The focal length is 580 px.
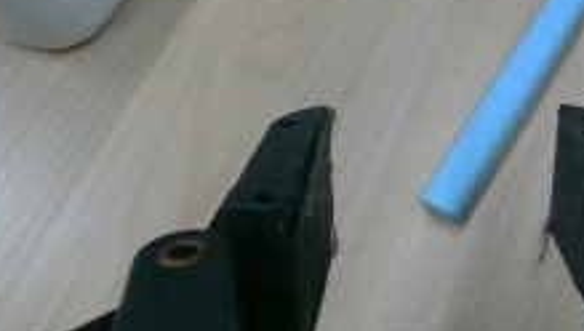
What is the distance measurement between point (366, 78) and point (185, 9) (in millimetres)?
90

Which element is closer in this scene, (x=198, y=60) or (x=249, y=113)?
(x=249, y=113)

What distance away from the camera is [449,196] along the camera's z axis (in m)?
0.156

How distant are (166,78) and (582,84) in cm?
14.7

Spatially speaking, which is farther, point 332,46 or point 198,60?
point 198,60

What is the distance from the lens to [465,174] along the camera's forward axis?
0.517ft

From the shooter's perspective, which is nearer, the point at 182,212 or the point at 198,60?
the point at 182,212

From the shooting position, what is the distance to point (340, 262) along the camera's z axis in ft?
0.545

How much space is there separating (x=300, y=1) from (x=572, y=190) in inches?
5.99

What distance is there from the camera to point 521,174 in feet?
0.511

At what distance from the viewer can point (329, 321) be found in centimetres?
16.0

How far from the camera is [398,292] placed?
0.511ft

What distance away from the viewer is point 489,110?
6.42 inches

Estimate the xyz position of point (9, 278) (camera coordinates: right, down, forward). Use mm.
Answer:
(-89, 35, 209)

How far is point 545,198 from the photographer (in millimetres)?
150

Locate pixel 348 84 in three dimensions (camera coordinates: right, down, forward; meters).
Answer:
(0.019, -0.027, 0.192)

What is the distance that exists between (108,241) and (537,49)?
0.148 metres
